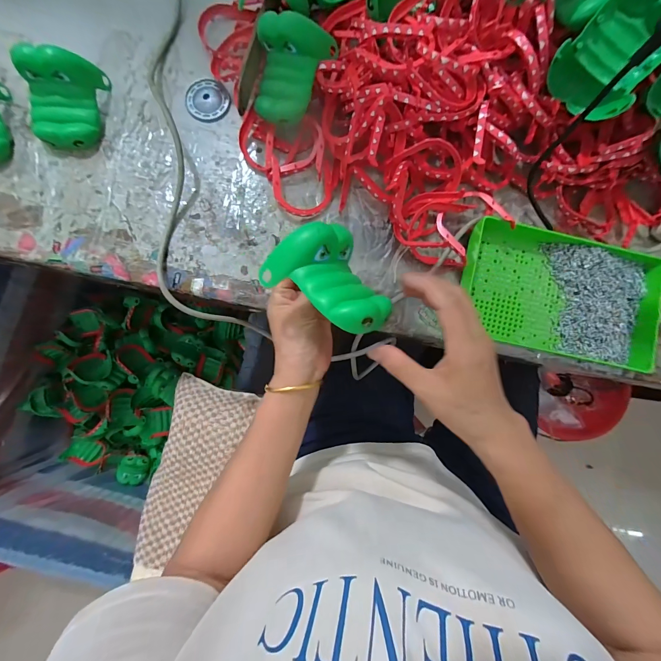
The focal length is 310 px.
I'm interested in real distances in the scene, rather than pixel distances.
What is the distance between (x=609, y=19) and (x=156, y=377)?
949 millimetres

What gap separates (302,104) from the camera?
351 millimetres

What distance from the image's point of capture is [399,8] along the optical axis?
33.3 centimetres

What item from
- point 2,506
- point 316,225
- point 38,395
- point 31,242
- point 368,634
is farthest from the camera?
point 38,395

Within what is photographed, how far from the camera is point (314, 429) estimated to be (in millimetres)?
475

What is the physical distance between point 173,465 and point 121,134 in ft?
1.63

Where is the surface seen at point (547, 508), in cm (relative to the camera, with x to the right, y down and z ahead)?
(17.2, 14.2, 24.3)

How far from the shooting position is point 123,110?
1.273 ft

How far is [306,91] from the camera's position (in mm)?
347

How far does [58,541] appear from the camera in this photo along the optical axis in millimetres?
623

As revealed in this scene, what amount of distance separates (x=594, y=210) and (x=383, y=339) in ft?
1.14

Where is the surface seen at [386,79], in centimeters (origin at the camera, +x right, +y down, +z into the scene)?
(6.0, -27.1, 32.9)

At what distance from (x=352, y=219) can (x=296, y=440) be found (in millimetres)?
279

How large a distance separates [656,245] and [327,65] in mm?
487

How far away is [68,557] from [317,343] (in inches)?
28.83

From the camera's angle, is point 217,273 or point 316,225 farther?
point 217,273

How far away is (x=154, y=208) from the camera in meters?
0.39

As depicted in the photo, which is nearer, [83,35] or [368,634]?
[368,634]

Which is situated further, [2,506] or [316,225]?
[2,506]

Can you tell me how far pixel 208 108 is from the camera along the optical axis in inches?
15.61

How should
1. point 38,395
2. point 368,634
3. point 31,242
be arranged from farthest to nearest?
point 38,395 → point 31,242 → point 368,634

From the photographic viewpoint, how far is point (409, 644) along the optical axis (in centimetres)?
16.4

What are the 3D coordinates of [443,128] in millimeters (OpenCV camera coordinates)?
(143, -256, 387)
